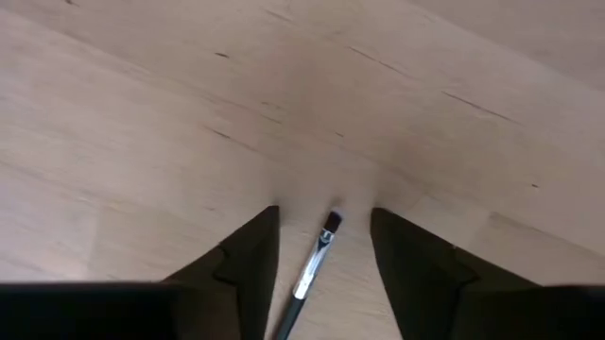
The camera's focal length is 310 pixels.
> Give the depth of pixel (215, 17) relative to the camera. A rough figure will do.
About 0.09 m
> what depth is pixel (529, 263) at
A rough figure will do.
About 0.11 m
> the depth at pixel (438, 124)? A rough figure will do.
About 0.10 m
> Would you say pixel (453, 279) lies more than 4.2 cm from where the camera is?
Yes
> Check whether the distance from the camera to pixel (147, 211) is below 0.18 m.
Yes
